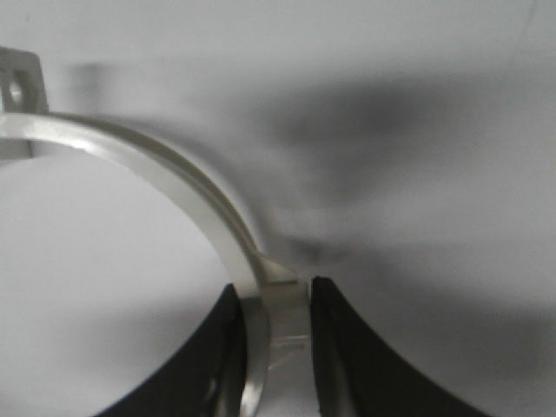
Work out how far point (514, 277) is from the camera's viewpoint. Answer in a sentence.

From the lens, point (514, 277) is about 0.139 m away.

Could you work out the distance between point (368, 61) and point (285, 347)? Answer in a sentence.

Measured point to point, point (368, 61) and point (285, 347) are 0.088 m apart.

Range to point (285, 347)? Answer in a sentence.

From where the picture was taken, point (285, 347) is about 0.113 m away.

Please report the distance between the lens and point (129, 226). Answer in a sentence.

Along the camera's viewing axis, point (129, 226) is 0.140 m out.

I want to know how far point (472, 127) is from the camera. Answer in a sentence.

The distance between the lens and point (472, 127) is 0.134 m.

What's the depth of point (368, 61) in this frame? Answer in a sentence.

The scene depth at point (368, 61) is 0.133 m.

What's the depth of point (67, 360) in this frame? Answer in a sentence.

The z-distance from the camera to point (67, 360) is 0.145 m.

